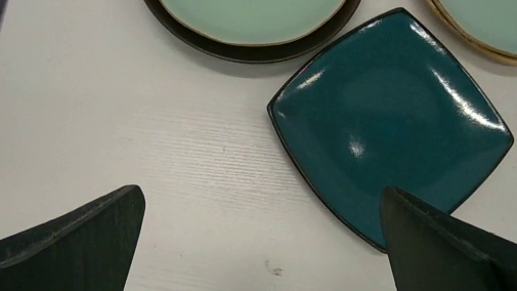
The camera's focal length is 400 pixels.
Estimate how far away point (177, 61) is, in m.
0.374
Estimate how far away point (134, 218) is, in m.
0.141
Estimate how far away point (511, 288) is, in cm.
6.7
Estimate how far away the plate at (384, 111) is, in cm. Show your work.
Real size ≈ 18.2 cm
Edges: (324, 50), (452, 210)
Size in pixels = √((452 − 324)² + (210 − 50)²) = 205 px
Depth = focal length × real size ÷ size in pixels = 400 × 18.2 ÷ 205 = 35.5 cm
